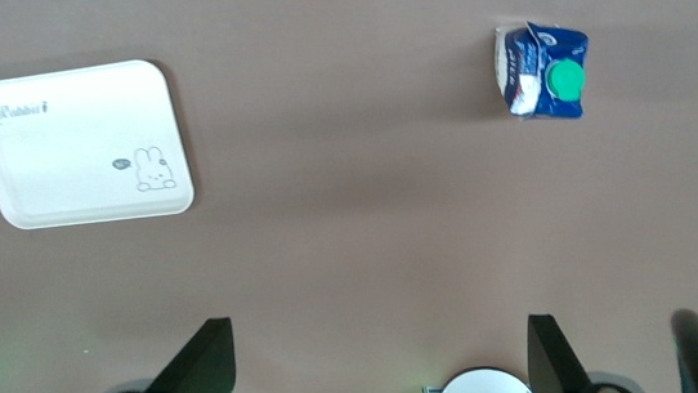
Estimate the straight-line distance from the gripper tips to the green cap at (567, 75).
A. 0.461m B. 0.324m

B

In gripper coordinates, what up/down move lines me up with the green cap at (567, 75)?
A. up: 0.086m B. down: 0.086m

A

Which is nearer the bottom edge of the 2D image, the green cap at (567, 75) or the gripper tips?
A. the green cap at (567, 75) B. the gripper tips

B

